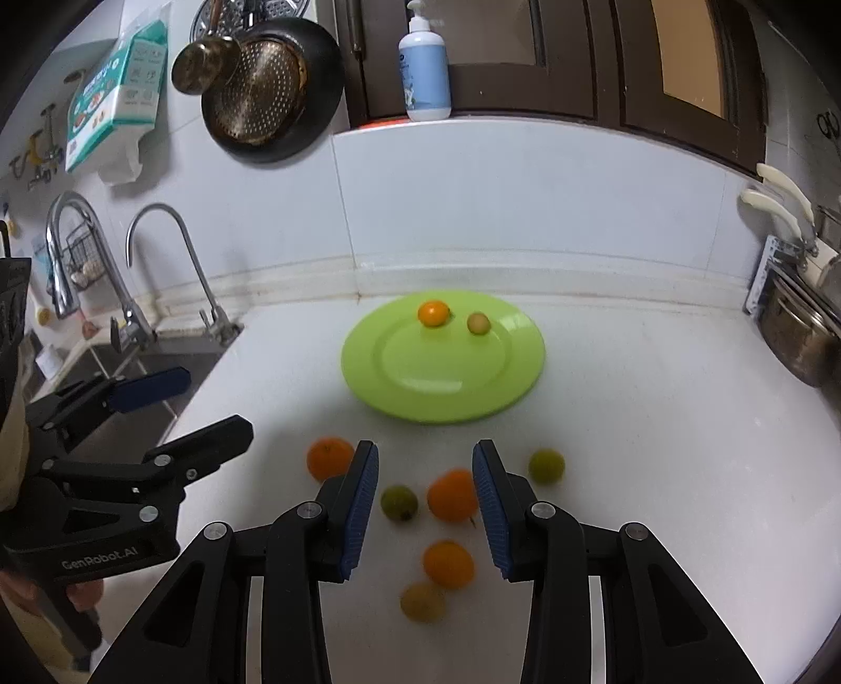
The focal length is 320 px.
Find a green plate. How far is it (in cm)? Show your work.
Location: (407, 369)
Opposite edges: (341, 356), (544, 356)
Span in the image = 544 - 341 = 203 px
Physical span ≈ 21.5 cm
Depth = focal length * physical span / span in the image = 320 * 21.5 / 203 = 33.9 cm
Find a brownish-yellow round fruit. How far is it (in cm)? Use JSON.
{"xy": [421, 602], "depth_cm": 15.7}
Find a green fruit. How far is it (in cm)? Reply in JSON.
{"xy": [398, 502], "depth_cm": 21.2}
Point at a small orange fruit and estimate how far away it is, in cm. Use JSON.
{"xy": [448, 564], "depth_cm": 17.3}
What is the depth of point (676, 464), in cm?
22.0
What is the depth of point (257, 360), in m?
0.394
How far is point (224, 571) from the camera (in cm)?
4.9
